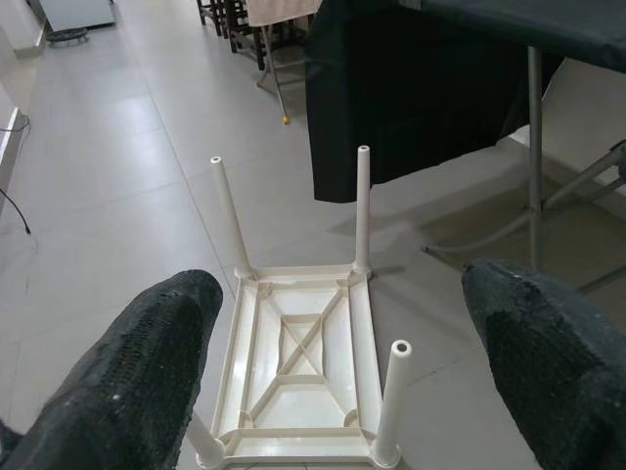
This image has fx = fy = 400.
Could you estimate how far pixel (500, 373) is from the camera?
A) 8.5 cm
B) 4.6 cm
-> A
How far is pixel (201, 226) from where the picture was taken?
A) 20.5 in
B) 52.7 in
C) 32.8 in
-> B
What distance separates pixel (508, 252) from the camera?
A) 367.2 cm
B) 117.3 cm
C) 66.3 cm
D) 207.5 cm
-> B
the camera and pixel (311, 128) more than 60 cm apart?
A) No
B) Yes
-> B
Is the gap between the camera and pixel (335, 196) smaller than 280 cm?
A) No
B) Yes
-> B
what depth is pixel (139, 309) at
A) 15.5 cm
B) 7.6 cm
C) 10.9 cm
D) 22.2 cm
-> B
